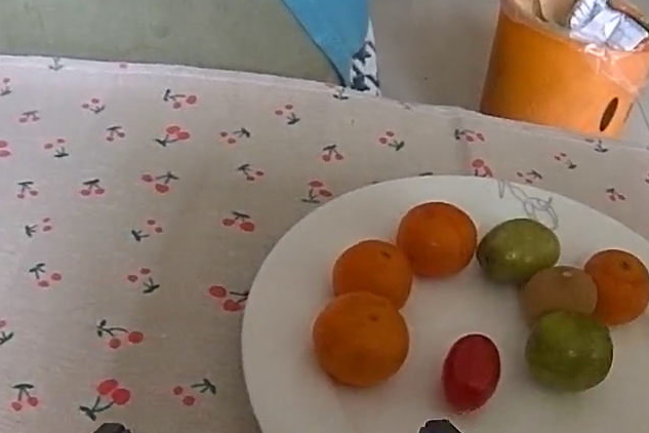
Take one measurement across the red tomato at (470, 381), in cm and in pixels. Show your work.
Real size ≈ 2.8 cm
Opposite edges: (470, 333), (470, 411)
Apparent size = 411 - 333 = 78 px
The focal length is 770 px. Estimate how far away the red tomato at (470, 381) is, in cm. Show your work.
Distance from the camera = focal length * real size / apparent size = 770 * 2.8 / 78 = 27.6 cm
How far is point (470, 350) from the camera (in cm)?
26.2
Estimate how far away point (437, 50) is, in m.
1.199
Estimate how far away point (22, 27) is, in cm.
39.1
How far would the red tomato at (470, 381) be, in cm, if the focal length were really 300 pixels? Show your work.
Distance from the camera = focal length * real size / apparent size = 300 * 2.8 / 78 = 10.8 cm
